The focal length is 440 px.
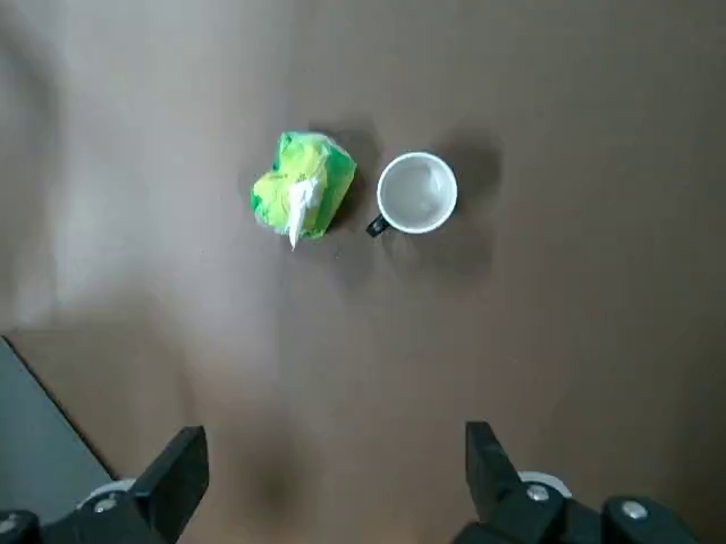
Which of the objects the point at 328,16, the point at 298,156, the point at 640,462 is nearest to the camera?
the point at 298,156

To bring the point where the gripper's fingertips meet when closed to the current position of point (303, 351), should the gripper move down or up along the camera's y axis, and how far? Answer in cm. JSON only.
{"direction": "down", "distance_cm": 6.1}

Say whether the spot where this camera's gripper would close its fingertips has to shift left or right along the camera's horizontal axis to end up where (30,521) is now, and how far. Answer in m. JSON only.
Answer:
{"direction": "left", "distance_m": 0.062}

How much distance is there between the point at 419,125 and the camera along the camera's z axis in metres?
0.589

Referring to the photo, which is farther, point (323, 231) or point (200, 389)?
point (200, 389)

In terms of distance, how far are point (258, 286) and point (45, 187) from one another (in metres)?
0.332

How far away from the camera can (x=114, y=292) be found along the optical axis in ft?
2.113

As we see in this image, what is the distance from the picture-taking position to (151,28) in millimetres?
579

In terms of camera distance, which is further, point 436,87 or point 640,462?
point 640,462

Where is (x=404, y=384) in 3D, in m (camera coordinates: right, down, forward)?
(0.059, 0.165, 0.652)

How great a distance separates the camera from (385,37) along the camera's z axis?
0.571 metres

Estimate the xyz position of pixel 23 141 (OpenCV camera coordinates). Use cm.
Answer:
(-47.8, -18.7, 61.1)

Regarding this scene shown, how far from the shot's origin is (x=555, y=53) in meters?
0.566

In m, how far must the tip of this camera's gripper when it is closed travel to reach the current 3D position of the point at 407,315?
0.484

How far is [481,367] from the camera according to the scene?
64.3 centimetres

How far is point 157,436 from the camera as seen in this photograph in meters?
0.681

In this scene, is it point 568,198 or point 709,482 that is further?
point 709,482

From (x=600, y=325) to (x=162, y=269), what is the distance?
63.6 cm

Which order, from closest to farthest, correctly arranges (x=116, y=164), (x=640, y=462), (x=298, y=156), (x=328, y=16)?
(x=298, y=156) < (x=328, y=16) < (x=116, y=164) < (x=640, y=462)

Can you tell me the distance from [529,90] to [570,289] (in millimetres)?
278

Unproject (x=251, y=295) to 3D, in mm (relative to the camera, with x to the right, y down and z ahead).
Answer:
(-164, 31, 638)

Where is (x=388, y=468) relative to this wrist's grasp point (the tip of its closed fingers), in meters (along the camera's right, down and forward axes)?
(0.046, 0.247, 0.521)

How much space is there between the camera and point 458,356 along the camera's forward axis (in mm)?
642

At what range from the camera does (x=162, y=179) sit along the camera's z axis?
2.014ft

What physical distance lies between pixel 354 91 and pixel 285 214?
0.194 meters

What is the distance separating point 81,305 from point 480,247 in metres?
0.591

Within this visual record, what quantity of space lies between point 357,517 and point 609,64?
2.455 feet
